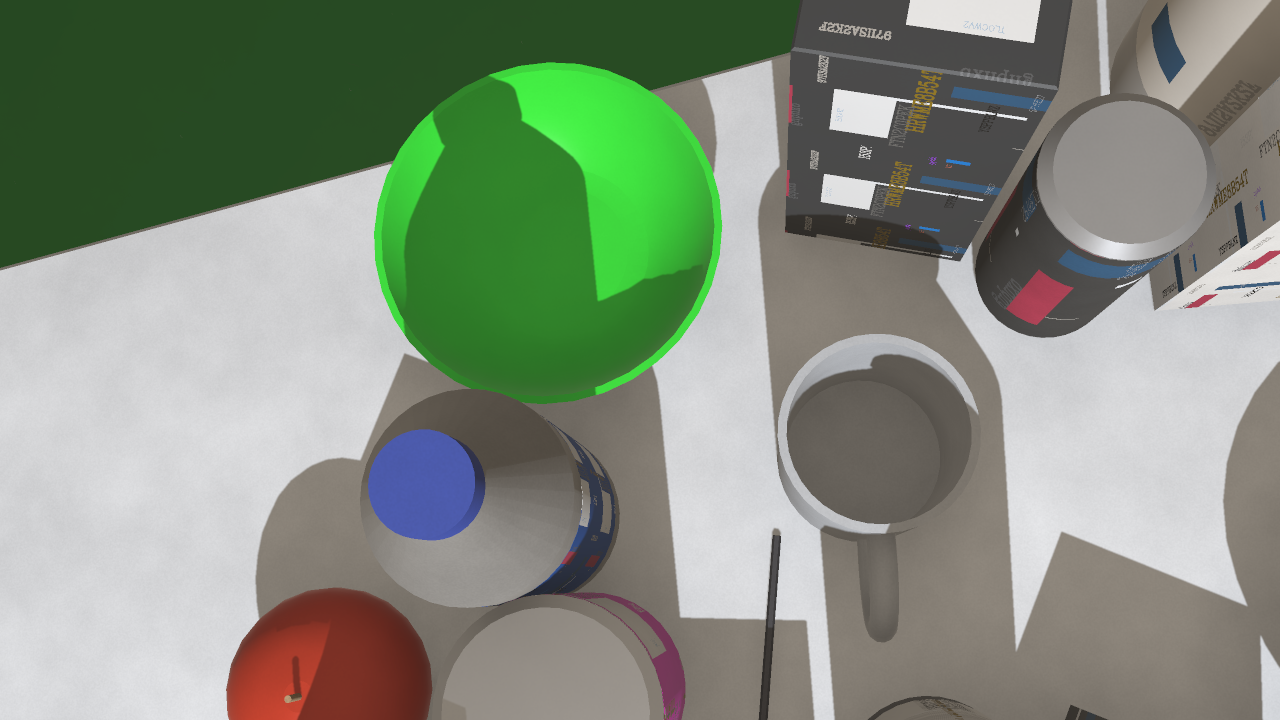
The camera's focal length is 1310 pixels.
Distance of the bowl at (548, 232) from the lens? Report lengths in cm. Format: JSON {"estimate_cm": 54.5}
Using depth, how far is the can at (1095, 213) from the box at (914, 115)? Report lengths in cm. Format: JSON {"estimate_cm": 6.4}
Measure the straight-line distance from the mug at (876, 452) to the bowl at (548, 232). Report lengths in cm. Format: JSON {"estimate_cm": 16.2}
